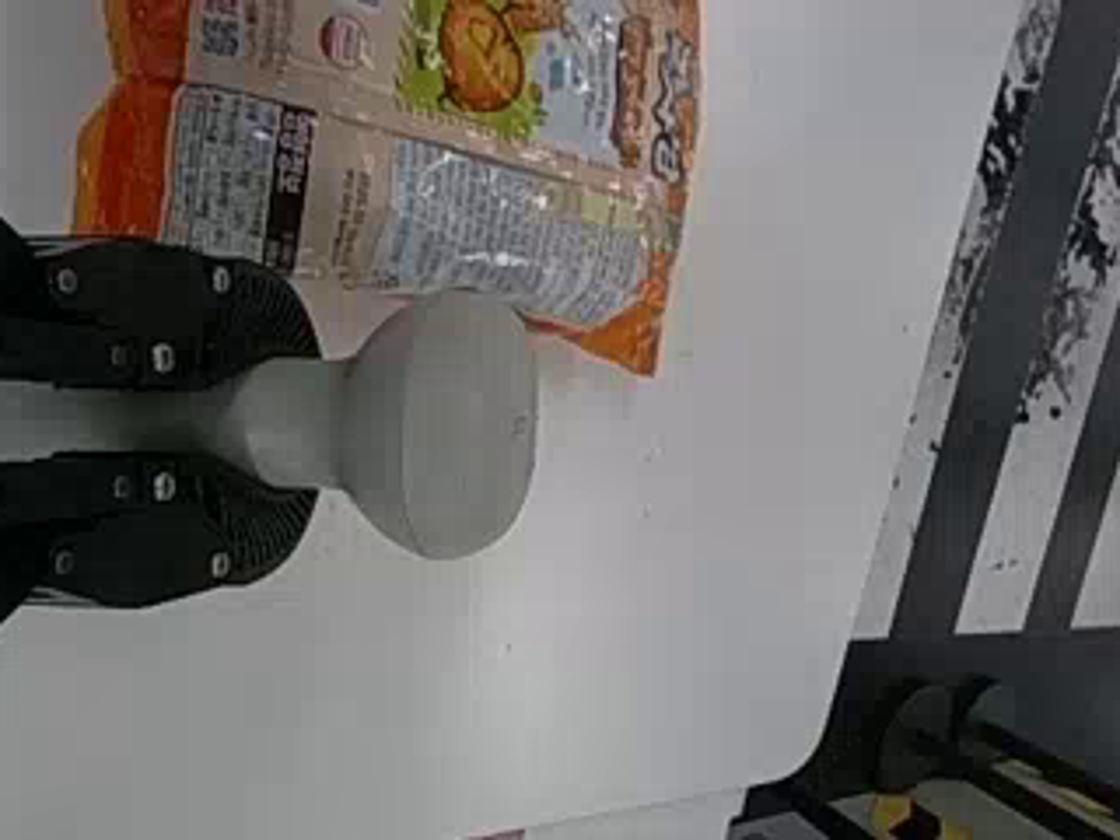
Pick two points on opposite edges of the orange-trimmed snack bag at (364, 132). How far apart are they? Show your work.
Actual size ~ 20.9 cm
Edges: (116, 88), (684, 190)
Size in pixels = sqrt((684 - 116)**2 + (190 - 88)**2) = 577 px
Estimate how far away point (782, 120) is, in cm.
40.8
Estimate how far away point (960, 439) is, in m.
1.951
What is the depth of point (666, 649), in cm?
44.2
